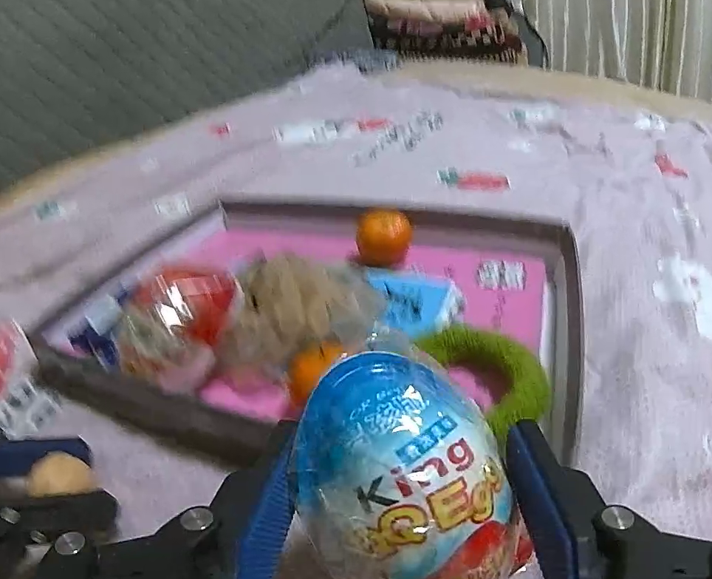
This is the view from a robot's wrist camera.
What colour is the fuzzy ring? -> The fuzzy ring is green.
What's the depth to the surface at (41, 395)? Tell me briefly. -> The surface at (41, 395) lies at roughly 22.3 cm from the camera.
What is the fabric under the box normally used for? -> Covering a bed
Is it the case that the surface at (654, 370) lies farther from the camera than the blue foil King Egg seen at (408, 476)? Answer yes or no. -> yes
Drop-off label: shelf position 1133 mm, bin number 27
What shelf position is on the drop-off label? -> 1133 mm
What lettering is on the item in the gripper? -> It has the words "King Egg" in colourful letters.
